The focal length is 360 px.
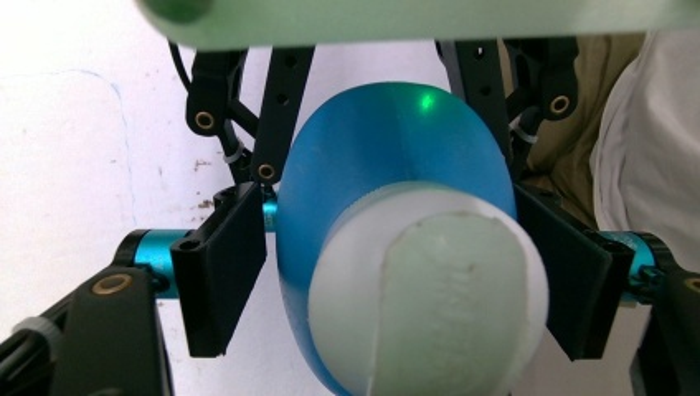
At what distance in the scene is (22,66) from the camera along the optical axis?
0.286 metres

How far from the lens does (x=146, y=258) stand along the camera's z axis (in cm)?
7.9

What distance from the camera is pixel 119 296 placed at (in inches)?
2.50

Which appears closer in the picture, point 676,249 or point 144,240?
point 144,240

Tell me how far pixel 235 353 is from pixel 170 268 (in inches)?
10.10

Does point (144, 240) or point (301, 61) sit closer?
point (144, 240)

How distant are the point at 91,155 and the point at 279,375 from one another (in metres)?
0.239

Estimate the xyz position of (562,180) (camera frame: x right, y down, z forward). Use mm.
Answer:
(250, -19, 415)

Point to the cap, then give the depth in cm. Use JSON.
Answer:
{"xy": [430, 304], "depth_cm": 5.7}

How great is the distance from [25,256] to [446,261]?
14.65 inches

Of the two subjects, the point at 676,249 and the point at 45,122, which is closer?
the point at 45,122

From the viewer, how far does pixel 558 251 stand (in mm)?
75

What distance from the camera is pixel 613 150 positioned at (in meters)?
0.361

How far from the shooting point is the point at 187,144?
0.289 metres

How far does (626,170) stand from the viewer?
0.356m

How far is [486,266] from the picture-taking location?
0.056m

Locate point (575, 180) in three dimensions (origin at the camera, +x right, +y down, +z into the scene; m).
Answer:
(0.252, -0.018, 0.394)

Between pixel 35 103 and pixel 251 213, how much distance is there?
31.0 cm
